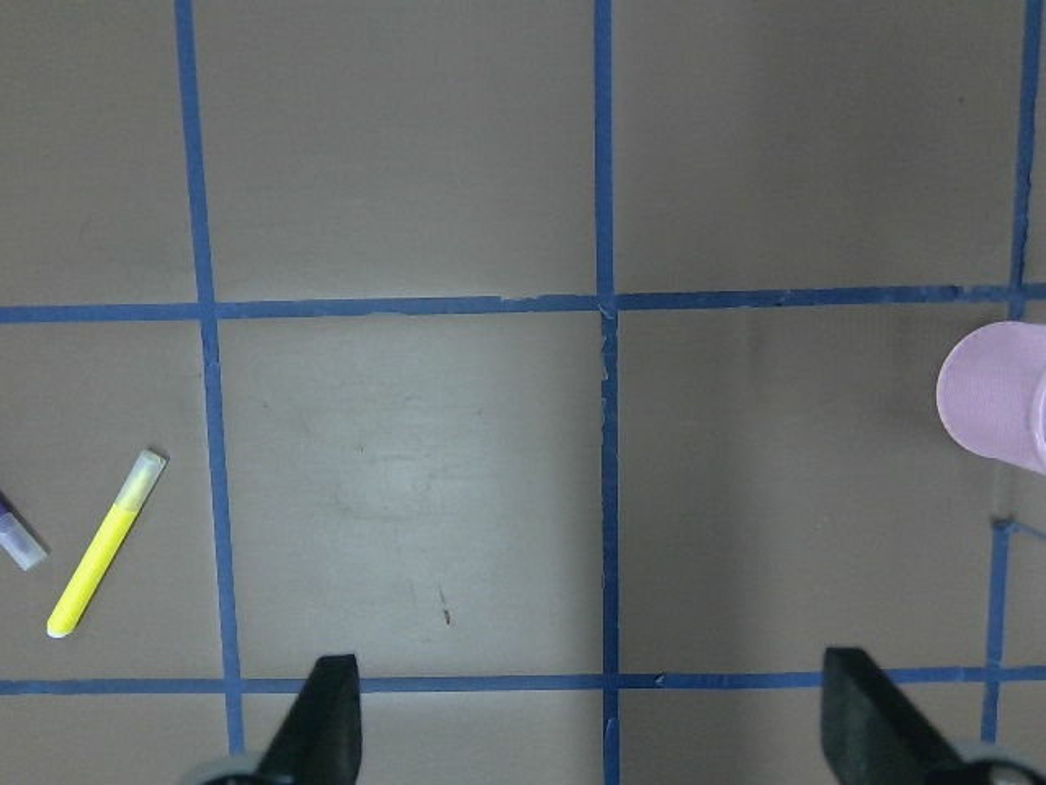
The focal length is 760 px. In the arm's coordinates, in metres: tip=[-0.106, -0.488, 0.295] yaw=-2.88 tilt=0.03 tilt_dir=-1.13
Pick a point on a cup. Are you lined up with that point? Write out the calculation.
Cup: pixel (996, 393)
Spot straight below the gripper: (554, 449)
Offset right in the image ≈ 0.226 m
Offset up in the image ≈ 0.034 m
Image right, in the arm's axes = (cos(yaw), sin(yaw)) = (cos(-2.88), sin(-2.88)) = (-0.966, -0.259)
Image up, in the arm's axes = (-sin(yaw), cos(yaw)) = (0.259, -0.966)
Move = offset right * image right + offset up * image up = 0.226 * (-0.966, -0.259) + 0.034 * (0.259, -0.966) = (-0.210, -0.091) m
Target = tip + move = (-0.106, -0.488) + (-0.210, -0.091) = (-0.316, -0.579) m
Length of the move = sqrt((-0.210)^2 + (-0.091)^2) = 0.229 m
Lined up (within 0.02 m)? 0.229 >= 0.02, so no
